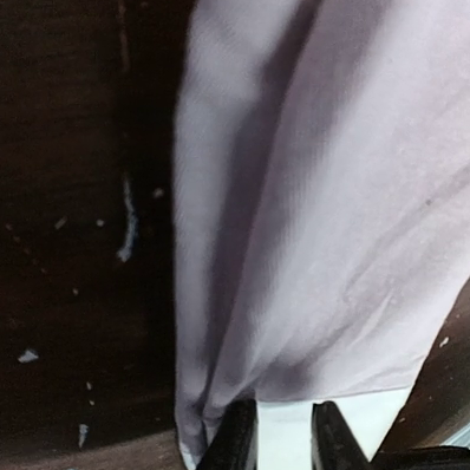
How far left/right, up/down and in/out from the fingertips is the pink fabric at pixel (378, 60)? Report lengths in centimeters. Format: JSON Count right and down and forward as positive.
Answer:
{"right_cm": 1.6, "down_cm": -8.4, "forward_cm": 0.7}
